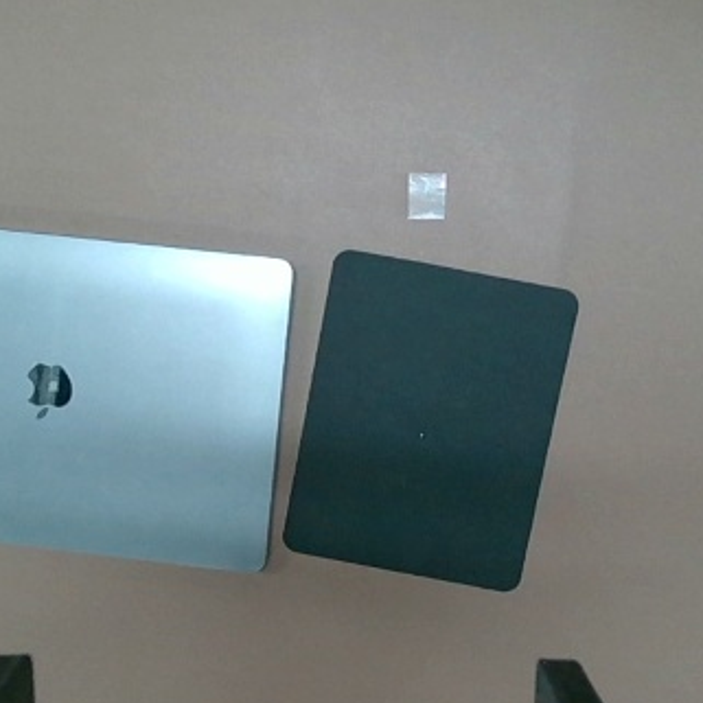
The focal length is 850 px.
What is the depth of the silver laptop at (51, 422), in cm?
57.0
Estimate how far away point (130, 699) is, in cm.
59.0
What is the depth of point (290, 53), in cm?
54.8
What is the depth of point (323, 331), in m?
0.561
